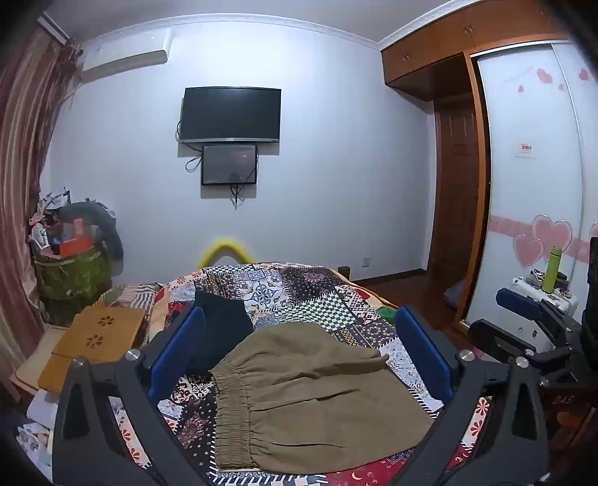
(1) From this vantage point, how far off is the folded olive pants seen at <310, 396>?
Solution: Roughly 0.32m.
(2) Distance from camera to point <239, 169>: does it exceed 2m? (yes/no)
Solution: No.
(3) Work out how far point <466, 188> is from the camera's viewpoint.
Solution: Roughly 1.77m.
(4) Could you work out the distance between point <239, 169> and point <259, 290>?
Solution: Roughly 0.96m.
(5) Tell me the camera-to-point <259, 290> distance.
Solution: Roughly 0.92m.
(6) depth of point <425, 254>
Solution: Roughly 2.40m.
